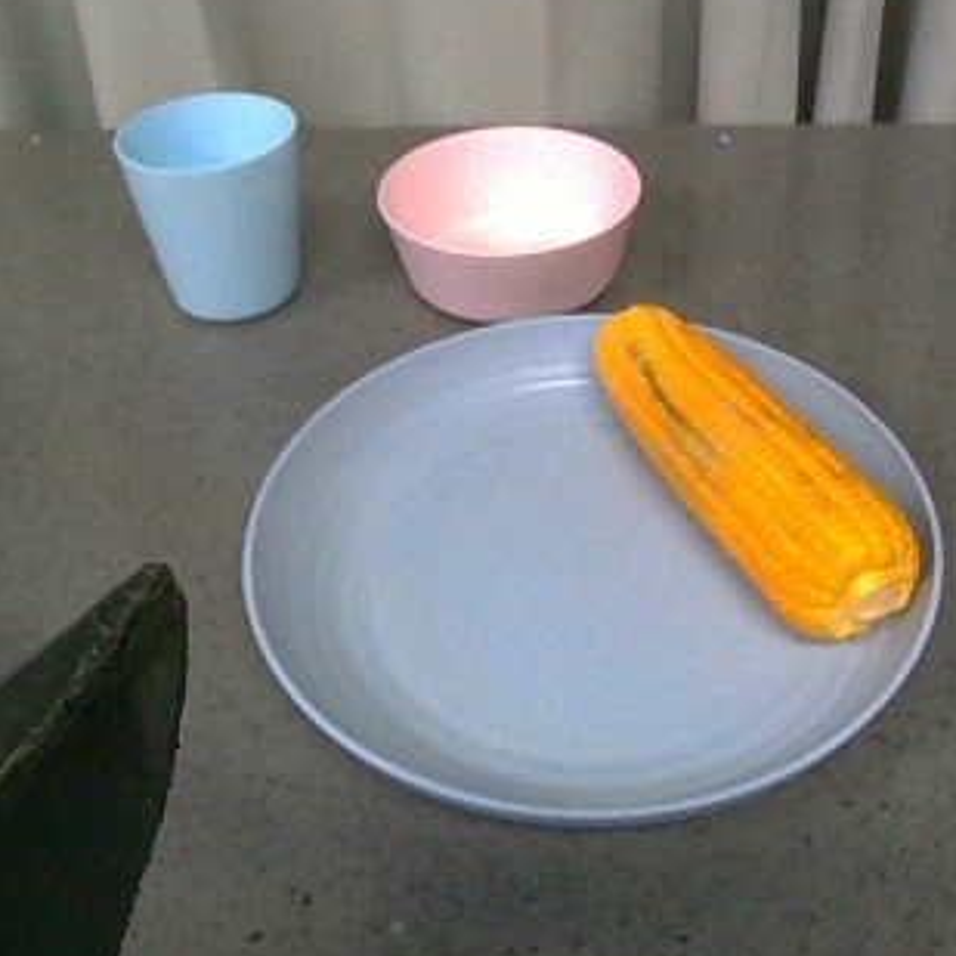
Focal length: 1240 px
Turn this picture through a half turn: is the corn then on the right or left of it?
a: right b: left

b: left

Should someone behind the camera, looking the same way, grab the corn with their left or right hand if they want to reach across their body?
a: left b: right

a: left

